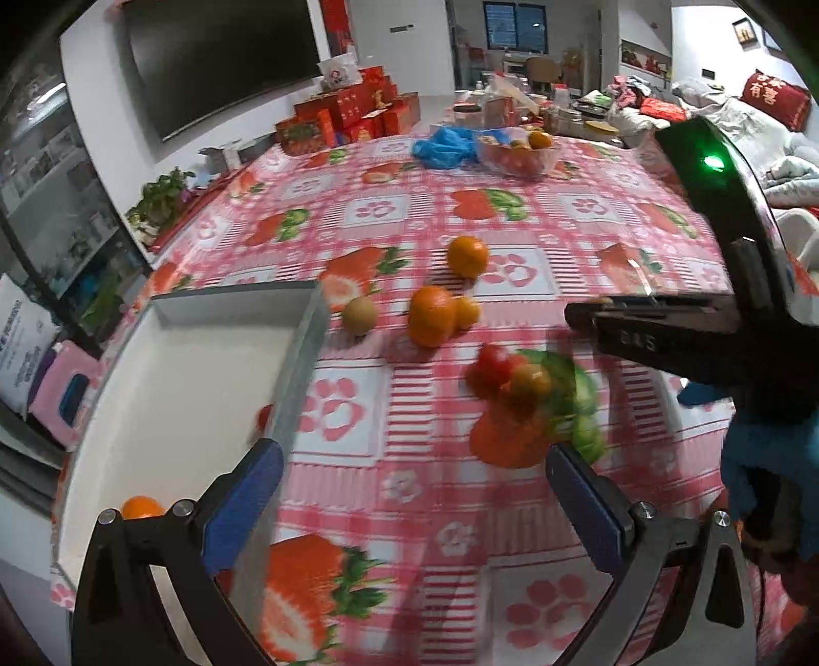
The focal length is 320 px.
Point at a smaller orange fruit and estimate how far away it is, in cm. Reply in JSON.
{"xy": [467, 311], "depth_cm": 20.7}
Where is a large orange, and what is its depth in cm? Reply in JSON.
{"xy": [430, 325], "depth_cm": 18.8}
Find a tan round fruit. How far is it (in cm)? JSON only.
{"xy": [359, 315], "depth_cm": 20.9}
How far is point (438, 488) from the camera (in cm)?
15.4
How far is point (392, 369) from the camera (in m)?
0.204
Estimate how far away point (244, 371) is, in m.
0.212
